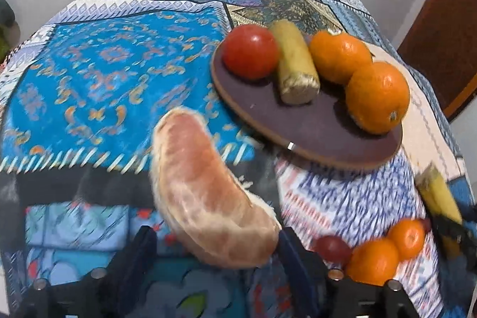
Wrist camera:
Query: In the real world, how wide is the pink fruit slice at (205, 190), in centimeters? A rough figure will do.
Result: Maybe 4 centimeters.
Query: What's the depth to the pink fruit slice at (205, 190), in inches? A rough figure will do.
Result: It's about 4 inches away.
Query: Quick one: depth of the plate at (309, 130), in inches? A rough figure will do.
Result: About 6 inches.
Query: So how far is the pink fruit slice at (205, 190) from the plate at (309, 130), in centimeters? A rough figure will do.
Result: 10 centimeters or so.
